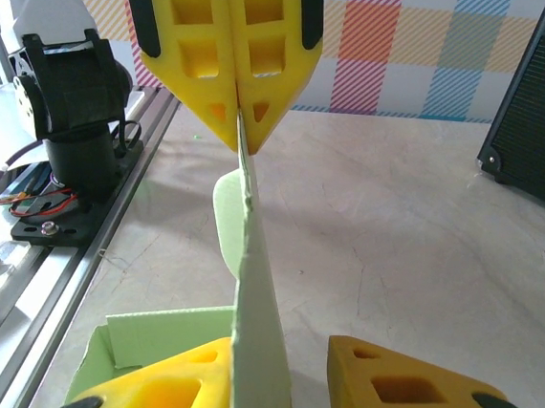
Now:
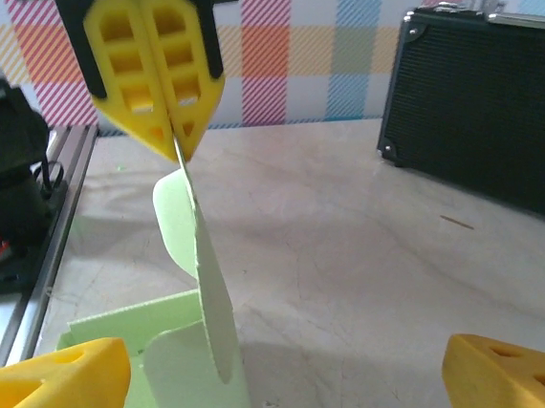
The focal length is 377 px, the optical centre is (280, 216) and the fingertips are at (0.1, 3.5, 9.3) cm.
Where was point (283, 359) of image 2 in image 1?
[325, 386]
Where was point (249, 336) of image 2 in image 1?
[292, 348]
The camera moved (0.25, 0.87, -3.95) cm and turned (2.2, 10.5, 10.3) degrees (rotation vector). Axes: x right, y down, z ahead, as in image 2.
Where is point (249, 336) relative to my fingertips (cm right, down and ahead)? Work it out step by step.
In image 1: (292, 348)
Lens distortion: small
Without the rotation = (292, 348) rotated by (-2.2, -10.5, -10.3) degrees = (248, 367)
Parallax in y = 367 - 336 = 31 px
Pixels from centre = 367 - 216 = 151 px
Depth = (focal length * move down - pixels from centre * move ahead) / parallax = (377 * 0.87 - 151 * (-3.95)) / 31 = (327.99 - (-596.45)) / 31 = 924.44 / 31 = 29.8 cm
Right of the camera = (x - centre x) * depth / focal length = (249 - 280) * 29.8 / 377 = -2.5 cm
Down from the camera = (y - centre y) * depth / focal length = (336 - 216) * 29.8 / 377 = 9.5 cm
Offset = (right, down, depth) - fingertips = (-2.5, 9.5, 29.8) - (0.1, 3.5, 9.3) = (-2.6, 6.0, 20.5) cm
Between the fingers? no
